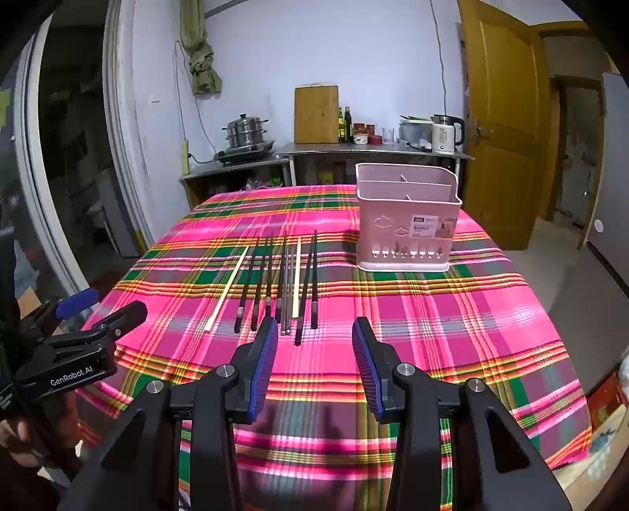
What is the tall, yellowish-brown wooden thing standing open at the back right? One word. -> Door
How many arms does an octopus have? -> Eight arms
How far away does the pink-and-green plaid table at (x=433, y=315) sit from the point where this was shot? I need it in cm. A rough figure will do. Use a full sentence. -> From the lens, the pink-and-green plaid table at (x=433, y=315) is about 27cm away.
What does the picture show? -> Two black grippers reach over a table with a bright plaid cloth, where chopsticks lie near a pink plastic basket, with a kitchen counter and an open wooden door behind.
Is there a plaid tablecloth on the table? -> Yes, there is.
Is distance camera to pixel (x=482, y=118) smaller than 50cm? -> no
